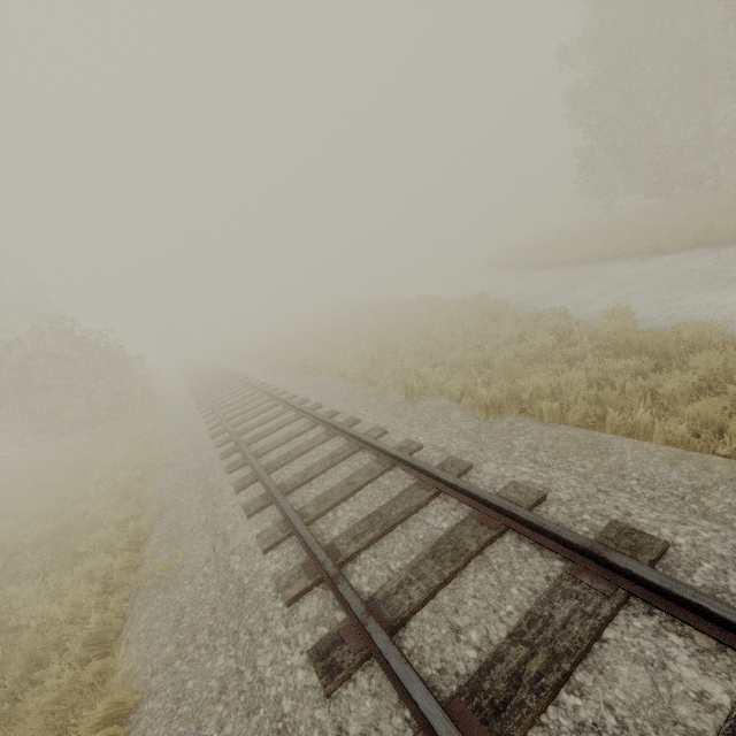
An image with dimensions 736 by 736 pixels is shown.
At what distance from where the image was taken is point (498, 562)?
309 centimetres

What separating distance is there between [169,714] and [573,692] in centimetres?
311

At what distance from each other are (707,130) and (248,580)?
96.0ft

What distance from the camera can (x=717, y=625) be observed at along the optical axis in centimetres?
209

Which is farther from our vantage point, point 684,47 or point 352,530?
point 684,47

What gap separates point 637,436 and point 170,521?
7216 mm

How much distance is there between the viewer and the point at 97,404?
16281mm

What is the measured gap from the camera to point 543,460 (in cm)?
435

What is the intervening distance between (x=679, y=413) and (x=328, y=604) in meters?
4.70

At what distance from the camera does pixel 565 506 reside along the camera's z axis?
3.40m

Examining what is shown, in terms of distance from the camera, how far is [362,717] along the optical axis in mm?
2377

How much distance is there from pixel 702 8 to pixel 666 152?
6344 millimetres

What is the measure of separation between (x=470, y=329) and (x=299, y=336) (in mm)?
16597

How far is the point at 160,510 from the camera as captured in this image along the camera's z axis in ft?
22.8

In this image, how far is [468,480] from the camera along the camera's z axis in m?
4.26

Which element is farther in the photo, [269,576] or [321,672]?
[269,576]

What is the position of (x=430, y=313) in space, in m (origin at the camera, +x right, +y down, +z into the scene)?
(2.95, -2.57, 17.33)

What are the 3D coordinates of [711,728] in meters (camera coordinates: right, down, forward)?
(1.68, 1.77, 1.80)

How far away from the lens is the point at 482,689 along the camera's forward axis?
2.24 metres

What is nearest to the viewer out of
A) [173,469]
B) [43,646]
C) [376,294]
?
[43,646]

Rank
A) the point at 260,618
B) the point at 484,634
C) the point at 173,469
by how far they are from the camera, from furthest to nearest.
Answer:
the point at 173,469, the point at 260,618, the point at 484,634

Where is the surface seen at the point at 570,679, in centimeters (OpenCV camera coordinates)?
(120, 184, 218)

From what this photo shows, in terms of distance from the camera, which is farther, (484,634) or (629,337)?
(629,337)
